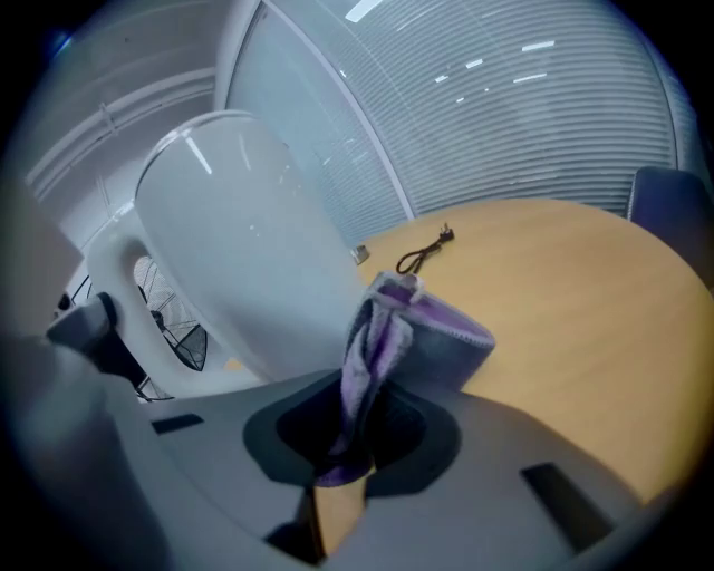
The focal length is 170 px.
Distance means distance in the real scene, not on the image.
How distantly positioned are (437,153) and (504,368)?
678mm

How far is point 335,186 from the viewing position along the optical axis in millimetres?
863

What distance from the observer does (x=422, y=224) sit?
577mm

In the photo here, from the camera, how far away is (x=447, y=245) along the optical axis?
35.5 centimetres

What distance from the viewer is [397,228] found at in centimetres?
70.5

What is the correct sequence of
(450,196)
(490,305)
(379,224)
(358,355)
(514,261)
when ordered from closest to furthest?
(358,355) < (490,305) < (514,261) < (450,196) < (379,224)

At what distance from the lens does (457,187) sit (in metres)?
0.524

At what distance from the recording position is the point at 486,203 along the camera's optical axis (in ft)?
1.511

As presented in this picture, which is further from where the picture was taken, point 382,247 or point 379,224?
point 379,224

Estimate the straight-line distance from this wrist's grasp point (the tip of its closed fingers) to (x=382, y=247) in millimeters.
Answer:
511

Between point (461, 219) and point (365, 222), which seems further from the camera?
point (365, 222)

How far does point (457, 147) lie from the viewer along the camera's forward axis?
0.430 metres

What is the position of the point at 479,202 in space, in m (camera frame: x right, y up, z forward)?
(0.443, 0.299, 0.504)

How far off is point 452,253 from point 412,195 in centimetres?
46.5

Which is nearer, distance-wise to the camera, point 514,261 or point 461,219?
point 514,261

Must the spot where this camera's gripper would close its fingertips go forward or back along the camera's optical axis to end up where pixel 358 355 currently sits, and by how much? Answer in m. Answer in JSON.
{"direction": "back", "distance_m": 0.028}

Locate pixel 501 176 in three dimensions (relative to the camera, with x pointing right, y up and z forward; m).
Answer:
(0.474, 0.355, 0.399)

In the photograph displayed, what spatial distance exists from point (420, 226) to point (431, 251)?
24.9 cm

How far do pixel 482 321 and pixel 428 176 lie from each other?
0.621 meters

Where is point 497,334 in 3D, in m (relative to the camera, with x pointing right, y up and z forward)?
(0.153, -0.056, 0.151)

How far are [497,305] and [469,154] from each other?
1.837 feet

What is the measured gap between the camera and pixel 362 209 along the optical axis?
33.81 inches

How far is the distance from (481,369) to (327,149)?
1014 mm

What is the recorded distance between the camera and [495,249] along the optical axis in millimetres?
261

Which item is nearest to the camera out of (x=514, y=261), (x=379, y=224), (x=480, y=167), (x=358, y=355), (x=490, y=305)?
(x=358, y=355)

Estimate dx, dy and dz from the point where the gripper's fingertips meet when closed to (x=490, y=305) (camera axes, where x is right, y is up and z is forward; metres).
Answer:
(0.178, 0.026, 0.078)
